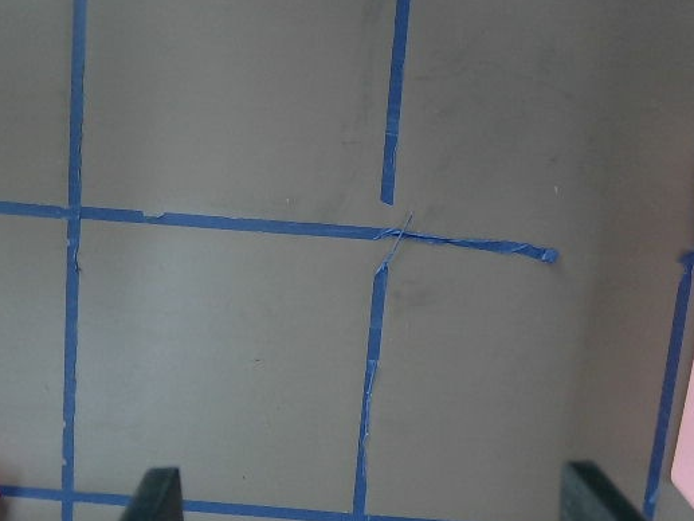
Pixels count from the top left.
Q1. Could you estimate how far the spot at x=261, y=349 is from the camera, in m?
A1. Approximately 0.496 metres

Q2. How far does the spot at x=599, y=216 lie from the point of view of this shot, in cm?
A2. Approximately 48.5 centimetres

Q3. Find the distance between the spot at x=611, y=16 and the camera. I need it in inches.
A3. Approximately 18.3 inches

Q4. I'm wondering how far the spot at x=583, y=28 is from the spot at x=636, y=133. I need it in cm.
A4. Approximately 8.8 centimetres

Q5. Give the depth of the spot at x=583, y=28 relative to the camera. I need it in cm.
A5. Approximately 46.5 centimetres

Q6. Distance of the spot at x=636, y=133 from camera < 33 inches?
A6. Yes

